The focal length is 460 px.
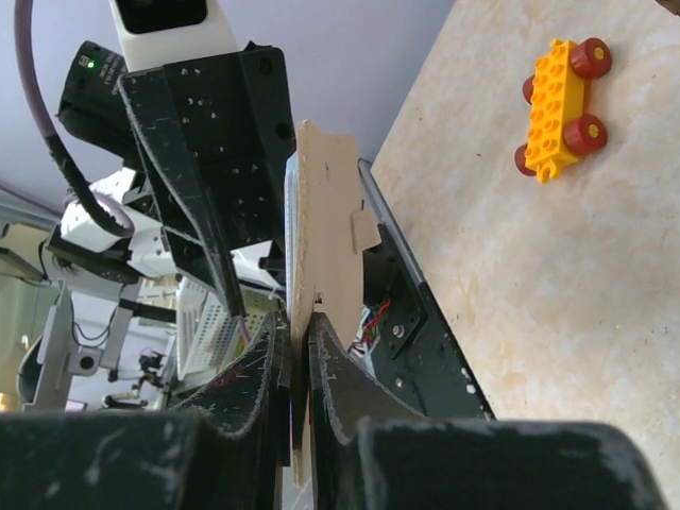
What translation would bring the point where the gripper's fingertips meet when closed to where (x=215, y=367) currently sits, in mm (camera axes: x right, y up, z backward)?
(-257, -220, -827)

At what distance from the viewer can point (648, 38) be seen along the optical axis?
0.325 metres

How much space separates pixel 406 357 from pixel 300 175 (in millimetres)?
368

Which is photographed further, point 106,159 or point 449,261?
point 106,159

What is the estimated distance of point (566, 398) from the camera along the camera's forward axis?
0.301 metres

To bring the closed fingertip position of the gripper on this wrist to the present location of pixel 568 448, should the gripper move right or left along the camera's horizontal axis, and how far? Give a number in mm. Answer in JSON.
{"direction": "right", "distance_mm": 29}

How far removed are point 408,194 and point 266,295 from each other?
44.3 cm

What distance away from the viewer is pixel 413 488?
3.1 cm

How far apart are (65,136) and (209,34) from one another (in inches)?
23.81

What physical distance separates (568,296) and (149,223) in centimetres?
35.1

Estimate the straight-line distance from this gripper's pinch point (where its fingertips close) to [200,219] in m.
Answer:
0.079

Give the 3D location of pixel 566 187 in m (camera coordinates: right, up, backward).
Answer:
(0.170, 0.051, -0.354)

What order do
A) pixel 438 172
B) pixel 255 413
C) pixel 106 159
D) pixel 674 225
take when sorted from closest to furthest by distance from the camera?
1. pixel 255 413
2. pixel 674 225
3. pixel 438 172
4. pixel 106 159

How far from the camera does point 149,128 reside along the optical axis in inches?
8.12

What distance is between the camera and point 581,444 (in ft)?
0.109

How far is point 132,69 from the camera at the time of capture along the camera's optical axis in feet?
0.716

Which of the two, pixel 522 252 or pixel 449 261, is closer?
pixel 522 252

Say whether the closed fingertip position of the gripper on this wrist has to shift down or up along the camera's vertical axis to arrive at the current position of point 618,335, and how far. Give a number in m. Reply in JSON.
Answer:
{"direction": "down", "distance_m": 0.026}

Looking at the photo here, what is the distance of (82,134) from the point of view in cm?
29.9

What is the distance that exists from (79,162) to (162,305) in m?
0.759

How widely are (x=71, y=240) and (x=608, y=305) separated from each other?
0.515 meters

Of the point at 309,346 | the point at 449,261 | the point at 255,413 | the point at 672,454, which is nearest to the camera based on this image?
the point at 255,413

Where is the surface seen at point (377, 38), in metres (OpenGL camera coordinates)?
(0.056, 0.325, -0.694)

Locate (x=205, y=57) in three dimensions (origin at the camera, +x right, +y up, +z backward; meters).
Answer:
(-0.064, 0.094, -0.216)

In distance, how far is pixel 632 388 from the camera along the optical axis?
0.265 m

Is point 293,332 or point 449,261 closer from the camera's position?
point 293,332

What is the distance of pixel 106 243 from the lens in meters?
0.507
